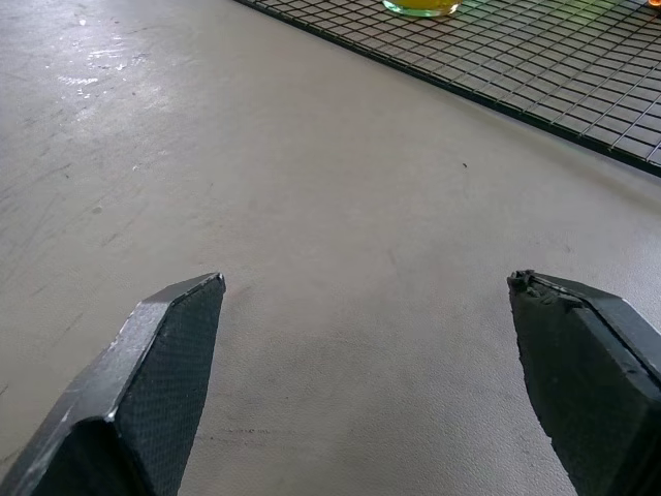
Along the camera's viewing axis, the spot at pixel (147, 278) is 12.6 cm out.
The spot at pixel (382, 241) lies at roughly 13.6 cm from the camera.
In the depth comparison of the spot at pixel (277, 212) and the spot at pixel (40, 327), the closer one is the spot at pixel (40, 327).
Seen from the camera, the spot at pixel (36, 106) lies at a depth of 19.5 cm.
The spot at pixel (439, 361) lies at roughly 10.8 cm from the camera.
The distance from the spot at pixel (382, 241) to the spot at pixel (36, 106) is 18.1 cm.
